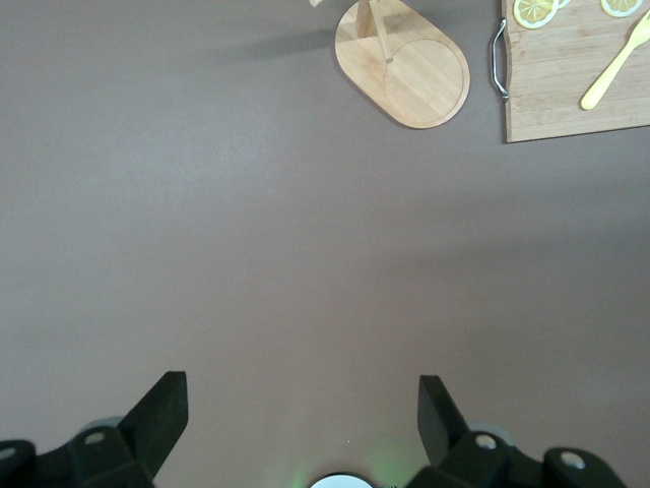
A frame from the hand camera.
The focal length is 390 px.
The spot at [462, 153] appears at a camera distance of 24.2 inches.
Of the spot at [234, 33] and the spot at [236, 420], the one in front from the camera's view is the spot at [234, 33].
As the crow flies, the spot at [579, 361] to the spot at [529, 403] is 4.4 inches.
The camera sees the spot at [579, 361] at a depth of 26.7 inches.
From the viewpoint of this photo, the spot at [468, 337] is 26.5 inches away.
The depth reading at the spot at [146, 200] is 24.8 inches.
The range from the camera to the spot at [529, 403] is 27.4 inches.
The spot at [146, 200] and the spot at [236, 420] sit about 16.2 inches from each other.
